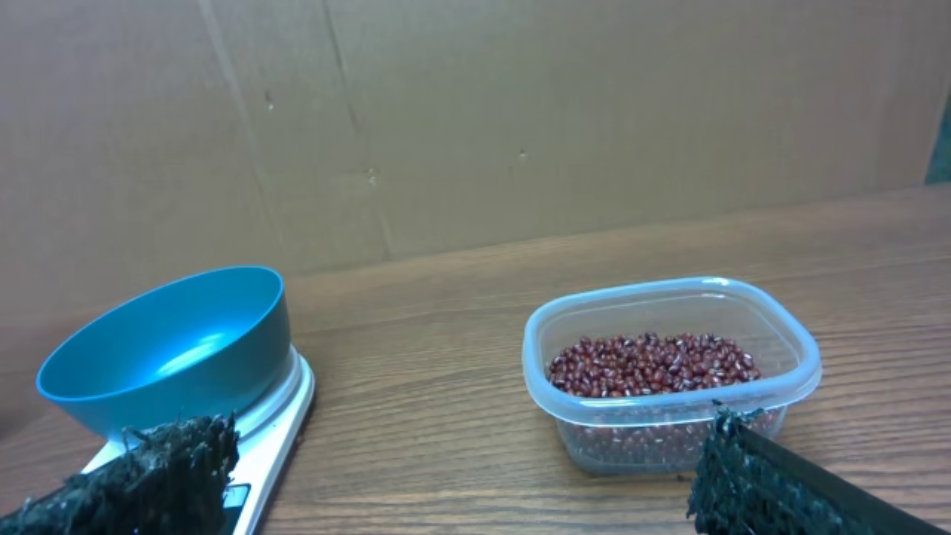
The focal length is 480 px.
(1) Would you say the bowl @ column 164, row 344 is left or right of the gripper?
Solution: Left
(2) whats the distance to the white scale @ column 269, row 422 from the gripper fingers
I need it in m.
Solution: Approximately 0.306 meters
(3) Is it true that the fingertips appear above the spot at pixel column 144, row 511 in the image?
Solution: Yes
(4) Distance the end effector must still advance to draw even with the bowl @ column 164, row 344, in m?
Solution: Approximately 0.274 meters
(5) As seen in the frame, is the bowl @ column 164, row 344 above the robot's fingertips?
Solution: Yes
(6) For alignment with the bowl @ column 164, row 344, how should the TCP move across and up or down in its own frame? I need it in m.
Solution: Left 0.267 meters / down 0.162 meters
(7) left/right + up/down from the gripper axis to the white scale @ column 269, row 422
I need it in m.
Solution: Left 0.149 meters / down 0.179 meters
